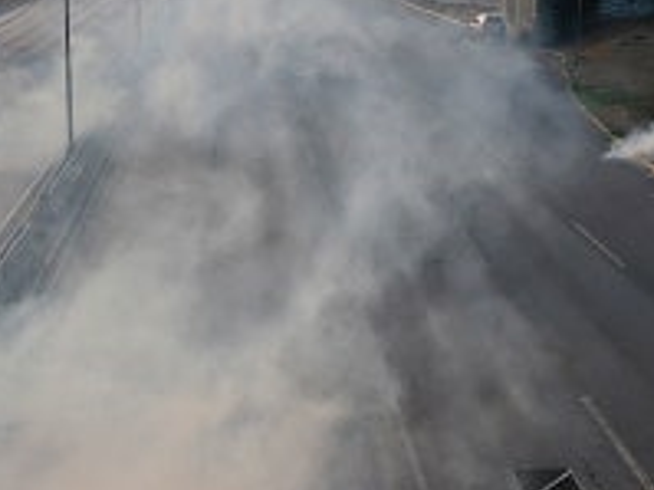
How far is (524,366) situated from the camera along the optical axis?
78.1 ft

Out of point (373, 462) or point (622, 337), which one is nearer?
point (373, 462)

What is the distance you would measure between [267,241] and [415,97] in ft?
93.9

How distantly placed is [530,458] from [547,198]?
19422 millimetres

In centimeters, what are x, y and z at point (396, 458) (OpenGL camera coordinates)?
(90, -281, -1954)

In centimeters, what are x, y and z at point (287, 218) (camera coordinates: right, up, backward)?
(-95, 63, -3542)

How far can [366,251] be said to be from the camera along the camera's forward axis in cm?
3209

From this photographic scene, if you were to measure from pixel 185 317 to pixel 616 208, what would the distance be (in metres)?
15.1

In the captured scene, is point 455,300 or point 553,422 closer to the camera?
point 553,422

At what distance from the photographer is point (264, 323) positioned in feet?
84.6

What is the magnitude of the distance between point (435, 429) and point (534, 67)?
173 feet

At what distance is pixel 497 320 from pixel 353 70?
151 feet

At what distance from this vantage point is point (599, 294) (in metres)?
28.6

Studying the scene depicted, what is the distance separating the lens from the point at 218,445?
1961 cm

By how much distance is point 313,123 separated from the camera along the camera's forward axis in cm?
5248

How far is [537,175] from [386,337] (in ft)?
58.3

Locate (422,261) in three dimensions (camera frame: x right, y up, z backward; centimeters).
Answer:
(199, -34, -3119)

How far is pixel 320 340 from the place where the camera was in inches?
980

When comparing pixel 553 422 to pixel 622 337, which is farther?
pixel 622 337

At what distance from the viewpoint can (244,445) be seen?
19.7m

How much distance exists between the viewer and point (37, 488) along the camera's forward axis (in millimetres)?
18180
